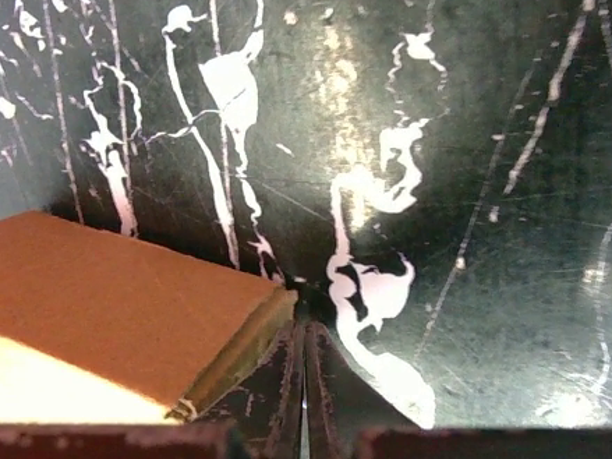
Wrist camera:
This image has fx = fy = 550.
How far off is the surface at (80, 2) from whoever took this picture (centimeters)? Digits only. 13.9
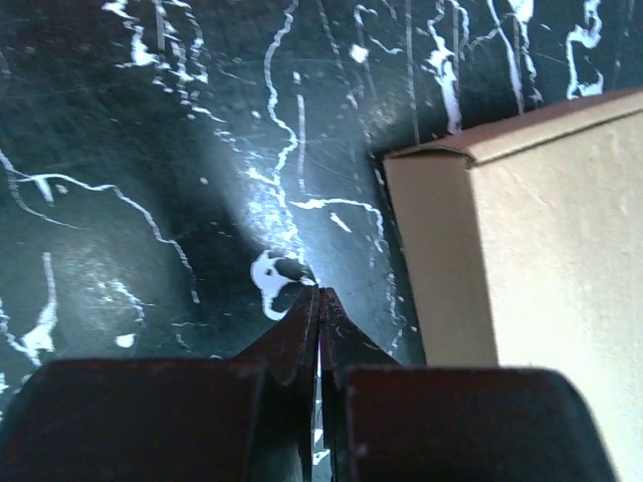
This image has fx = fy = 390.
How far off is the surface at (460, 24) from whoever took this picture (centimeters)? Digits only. 15.9
